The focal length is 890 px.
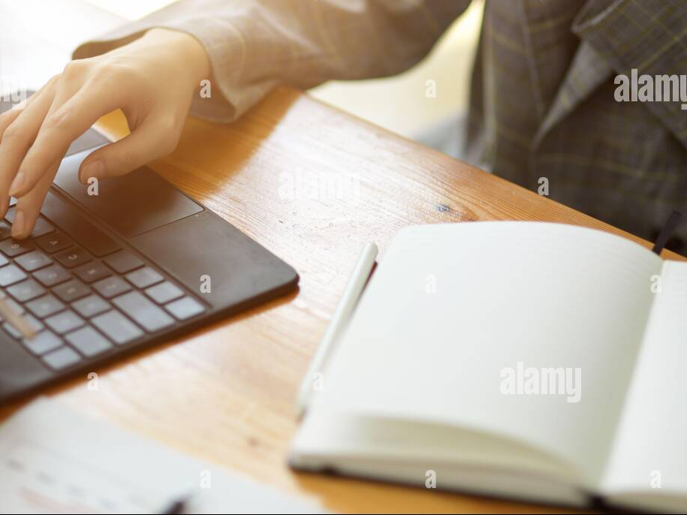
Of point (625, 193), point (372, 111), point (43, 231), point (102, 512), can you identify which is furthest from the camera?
point (372, 111)

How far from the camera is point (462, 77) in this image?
7.34ft

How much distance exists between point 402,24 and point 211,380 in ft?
1.84

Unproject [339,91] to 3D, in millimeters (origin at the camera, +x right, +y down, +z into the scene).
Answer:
(-9, -410, 2183)

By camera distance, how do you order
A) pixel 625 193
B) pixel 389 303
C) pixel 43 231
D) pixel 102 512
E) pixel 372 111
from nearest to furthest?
1. pixel 102 512
2. pixel 389 303
3. pixel 43 231
4. pixel 625 193
5. pixel 372 111

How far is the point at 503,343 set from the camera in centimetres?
47

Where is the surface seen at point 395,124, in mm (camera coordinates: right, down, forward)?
(120, -306, 2052)

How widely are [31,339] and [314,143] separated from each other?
304mm

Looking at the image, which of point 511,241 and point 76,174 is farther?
point 76,174

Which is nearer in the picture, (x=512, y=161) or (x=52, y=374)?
(x=52, y=374)

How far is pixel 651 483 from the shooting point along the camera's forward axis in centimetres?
41

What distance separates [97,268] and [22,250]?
0.18 ft

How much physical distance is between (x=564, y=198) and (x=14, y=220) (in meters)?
0.58

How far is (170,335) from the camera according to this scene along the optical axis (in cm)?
53

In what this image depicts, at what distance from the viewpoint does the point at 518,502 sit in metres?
0.44

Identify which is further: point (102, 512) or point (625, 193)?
point (625, 193)

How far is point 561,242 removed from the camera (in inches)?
21.1

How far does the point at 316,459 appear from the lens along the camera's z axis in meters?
0.45

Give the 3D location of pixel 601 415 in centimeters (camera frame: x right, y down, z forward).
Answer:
(13, 8, 44)

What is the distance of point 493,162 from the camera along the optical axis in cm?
100

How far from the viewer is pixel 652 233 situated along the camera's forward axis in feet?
2.95

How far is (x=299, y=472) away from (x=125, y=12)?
73.6 inches

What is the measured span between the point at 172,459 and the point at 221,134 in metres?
0.36
